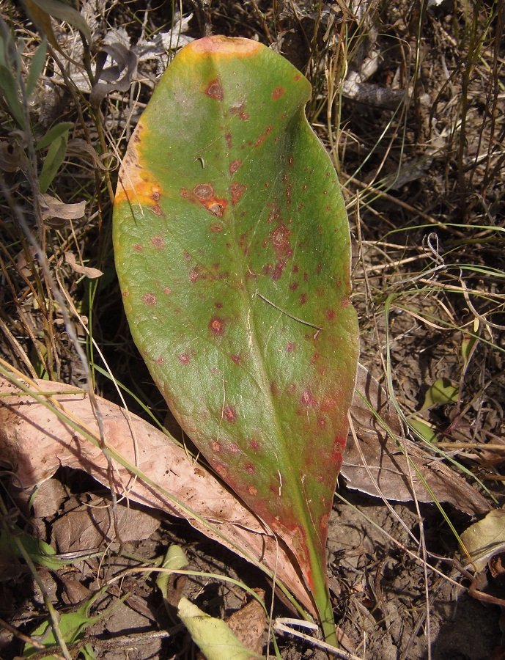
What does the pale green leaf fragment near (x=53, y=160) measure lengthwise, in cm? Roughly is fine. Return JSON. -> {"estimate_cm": 2}
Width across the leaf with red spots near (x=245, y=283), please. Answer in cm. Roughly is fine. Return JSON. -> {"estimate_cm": 6}
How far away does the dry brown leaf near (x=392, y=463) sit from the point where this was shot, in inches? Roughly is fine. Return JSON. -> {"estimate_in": 9}
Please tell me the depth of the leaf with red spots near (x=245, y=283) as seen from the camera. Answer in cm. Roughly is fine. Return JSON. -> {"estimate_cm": 22}
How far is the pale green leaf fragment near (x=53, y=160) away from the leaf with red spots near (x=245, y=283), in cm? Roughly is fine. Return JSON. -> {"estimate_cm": 6}
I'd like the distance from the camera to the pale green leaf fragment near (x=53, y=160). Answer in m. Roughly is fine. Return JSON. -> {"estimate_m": 0.20}
